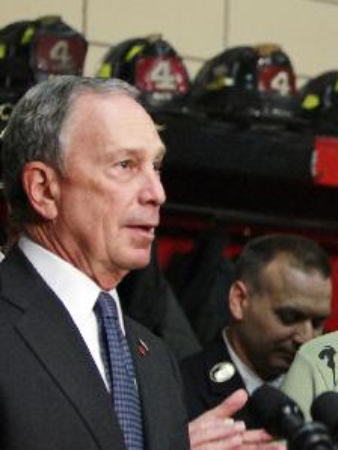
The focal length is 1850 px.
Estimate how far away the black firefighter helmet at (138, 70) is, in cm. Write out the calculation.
Endpoints: (110, 49), (187, 93)
True span ~ 26.8 cm
Apparent span = sqrt((187 - 110)**2 + (93 - 49)**2) = 89 px
Distance from the camera = focal length * true span / apparent span = 1850 * 26.8 / 89 = 557.1 cm
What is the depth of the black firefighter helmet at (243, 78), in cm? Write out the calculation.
Endpoints: (191, 85), (296, 85)
True span ~ 32.8 cm
Apparent span = 296 - 191 = 105 px
Distance from the camera = focal length * true span / apparent span = 1850 * 32.8 / 105 = 577.9 cm
